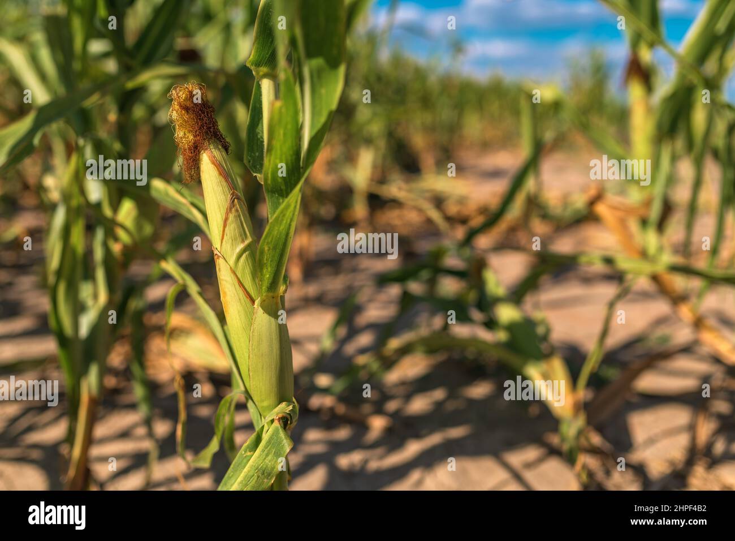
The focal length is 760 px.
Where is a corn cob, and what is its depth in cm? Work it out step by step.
Location: (234, 253)
Opposite edges: (184, 85), (278, 403)
Apparent size = √((278 − 184)² + (403 − 85)²) = 332 px
Real size ≈ 24.0 cm
Depth = focal length × real size ÷ apparent size = 760 × 24.0 ÷ 332 = 54.9 cm
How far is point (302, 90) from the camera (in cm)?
54.2
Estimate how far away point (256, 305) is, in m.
0.55
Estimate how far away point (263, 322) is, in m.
0.55
